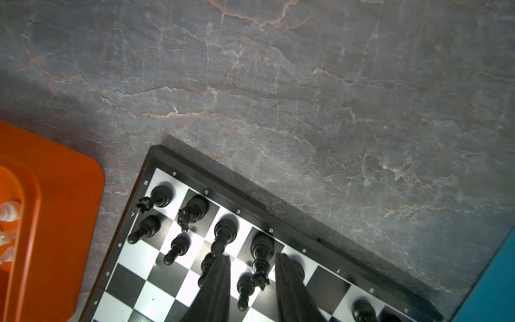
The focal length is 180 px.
(1) What's the z-distance of the black pawn at <243, 290> from the camera? Reply in plain English.
Solution: Its depth is about 15.2 cm.
(2) up or down in the picture so the gripper points at the black pawn at <243, 290>
Reply in plain English.
Solution: It has to go down to point at the black pawn at <243, 290>.
(3) What's the horizontal offset of the black pawn at <243, 290> from the tool tip in this view? Reply in plain English.
Solution: 0.6 cm left, roughly.
